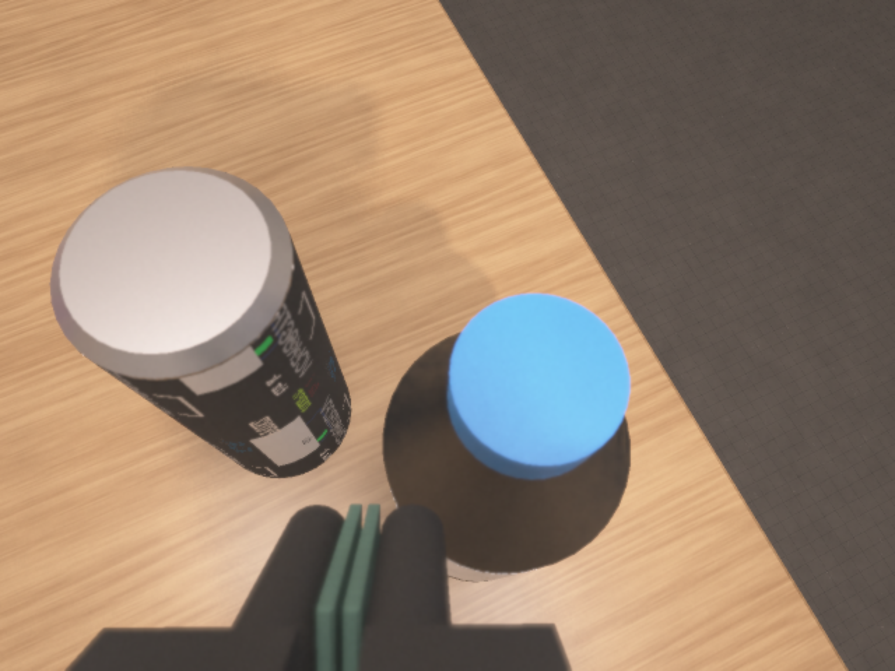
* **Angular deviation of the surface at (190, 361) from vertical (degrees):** 45
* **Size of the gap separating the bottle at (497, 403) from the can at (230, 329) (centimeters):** 3
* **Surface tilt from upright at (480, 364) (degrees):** 90
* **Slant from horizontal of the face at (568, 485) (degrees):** 63
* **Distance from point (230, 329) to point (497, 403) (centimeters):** 6
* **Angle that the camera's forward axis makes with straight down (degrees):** 22
